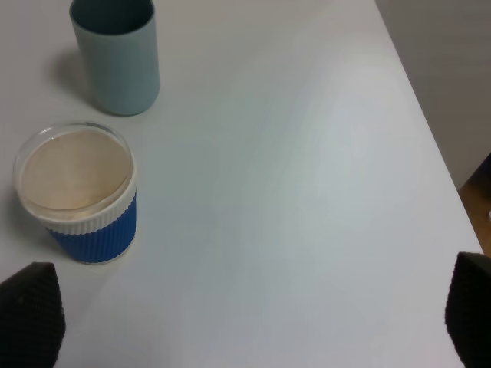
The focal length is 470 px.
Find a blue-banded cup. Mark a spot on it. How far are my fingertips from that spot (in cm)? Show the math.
Where the fingertips would meet: at (256, 300), depth ≈ 12.0 cm
Blue-banded cup: at (87, 226), depth ≈ 29.2 cm
Forward = object depth − fingertip depth = 29.2 − 12.0 = 17.2 cm
Right of the fingertips ≈ -10.2 cm
Down from the fingertips ≈ -0.4 cm
Distance = √(forward² + right² + down²) = √(17.2² + (-10.2)² + (-0.4)²) = 20.0 cm
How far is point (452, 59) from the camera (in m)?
0.82
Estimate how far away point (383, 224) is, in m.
0.41
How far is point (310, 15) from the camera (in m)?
0.59
